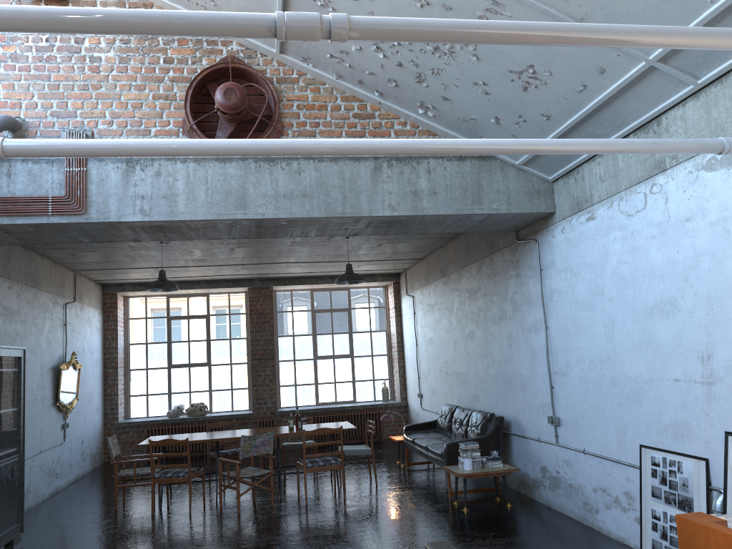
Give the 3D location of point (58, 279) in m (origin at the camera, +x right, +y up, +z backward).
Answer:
(-5.38, -0.08, -11.09)

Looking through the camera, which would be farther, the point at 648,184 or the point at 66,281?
the point at 66,281

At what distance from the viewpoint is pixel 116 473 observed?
354 inches

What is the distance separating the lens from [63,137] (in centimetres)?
651

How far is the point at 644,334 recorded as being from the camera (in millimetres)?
5637

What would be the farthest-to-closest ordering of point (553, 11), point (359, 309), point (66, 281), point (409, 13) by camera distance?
1. point (359, 309)
2. point (66, 281)
3. point (409, 13)
4. point (553, 11)

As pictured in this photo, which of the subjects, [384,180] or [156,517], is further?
[156,517]

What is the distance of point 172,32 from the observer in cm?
221

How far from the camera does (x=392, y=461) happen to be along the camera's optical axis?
1164 cm

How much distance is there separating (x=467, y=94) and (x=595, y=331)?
107 inches

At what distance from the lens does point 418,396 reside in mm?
13711

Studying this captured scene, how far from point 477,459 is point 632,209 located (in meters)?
3.74

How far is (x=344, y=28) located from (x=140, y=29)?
71 centimetres

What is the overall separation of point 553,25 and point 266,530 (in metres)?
6.53

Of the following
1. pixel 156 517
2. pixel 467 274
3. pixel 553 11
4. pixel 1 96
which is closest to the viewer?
pixel 553 11

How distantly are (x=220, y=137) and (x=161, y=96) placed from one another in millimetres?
738

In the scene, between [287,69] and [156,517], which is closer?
[287,69]

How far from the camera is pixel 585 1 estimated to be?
4.44 metres

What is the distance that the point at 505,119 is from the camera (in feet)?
20.9

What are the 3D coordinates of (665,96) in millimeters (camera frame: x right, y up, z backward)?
(2397, 1426, -5068)

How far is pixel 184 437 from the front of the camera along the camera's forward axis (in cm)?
951

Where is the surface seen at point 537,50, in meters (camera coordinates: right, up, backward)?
(1.40, 1.82, -5.15)

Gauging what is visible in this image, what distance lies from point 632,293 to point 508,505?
3399 mm
